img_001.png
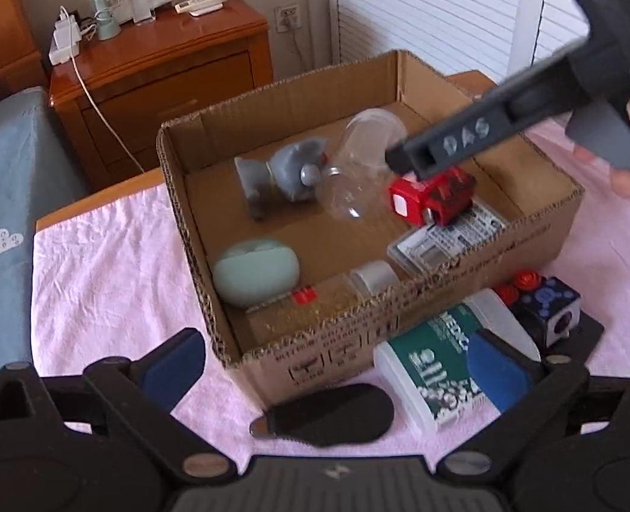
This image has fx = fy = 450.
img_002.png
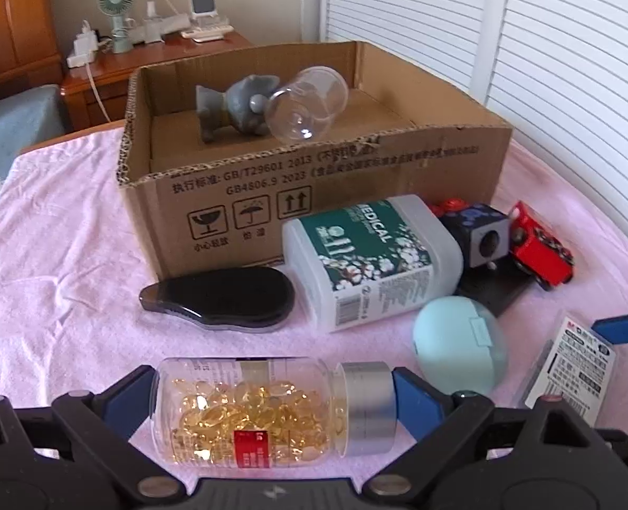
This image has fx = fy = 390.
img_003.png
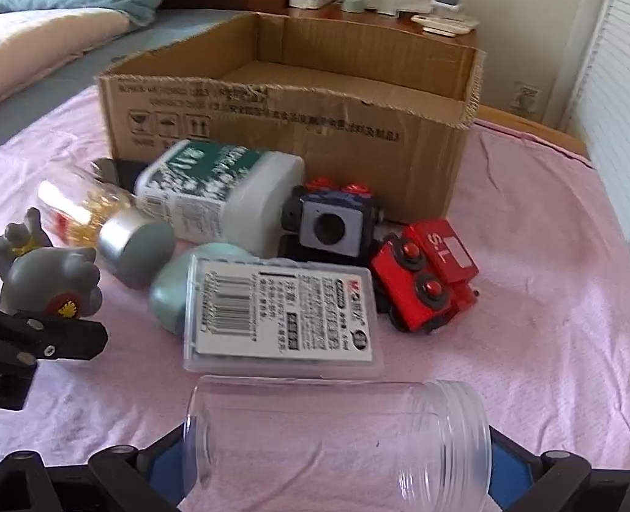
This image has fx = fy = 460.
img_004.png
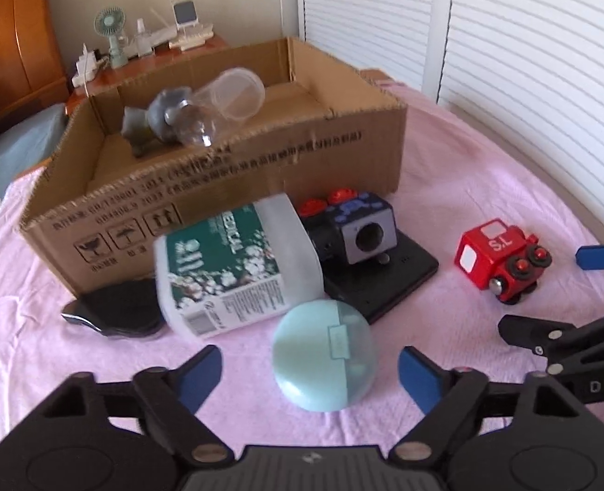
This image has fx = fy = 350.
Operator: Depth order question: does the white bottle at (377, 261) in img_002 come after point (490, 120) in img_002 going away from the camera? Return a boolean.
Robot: false
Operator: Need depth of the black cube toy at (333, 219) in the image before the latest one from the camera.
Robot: The depth of the black cube toy at (333, 219) in the image before the latest one is 0.235m.
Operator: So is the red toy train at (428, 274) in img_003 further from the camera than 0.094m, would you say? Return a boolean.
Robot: true
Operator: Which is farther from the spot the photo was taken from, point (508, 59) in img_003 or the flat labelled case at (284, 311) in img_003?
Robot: In terms of distance to the camera, between point (508, 59) in img_003 and the flat labelled case at (284, 311) in img_003 the larger belongs to point (508, 59) in img_003.
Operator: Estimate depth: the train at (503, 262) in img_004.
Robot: The camera sees the train at (503, 262) in img_004 at a depth of 0.181m.
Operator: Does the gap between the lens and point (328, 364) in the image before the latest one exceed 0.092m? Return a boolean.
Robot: true
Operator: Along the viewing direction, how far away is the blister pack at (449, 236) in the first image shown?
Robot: From where the picture was taken, the blister pack at (449, 236) in the first image shown is about 0.312m away.
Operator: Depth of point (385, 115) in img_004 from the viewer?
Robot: Point (385, 115) in img_004 has a depth from the camera of 0.199m.
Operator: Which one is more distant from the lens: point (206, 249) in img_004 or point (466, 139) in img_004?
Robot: Looking at point (206, 249) in img_004 and point (466, 139) in img_004, the one further back is point (466, 139) in img_004.
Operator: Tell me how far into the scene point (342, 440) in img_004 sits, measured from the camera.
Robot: From the look of it, point (342, 440) in img_004 is 0.146m from the camera.
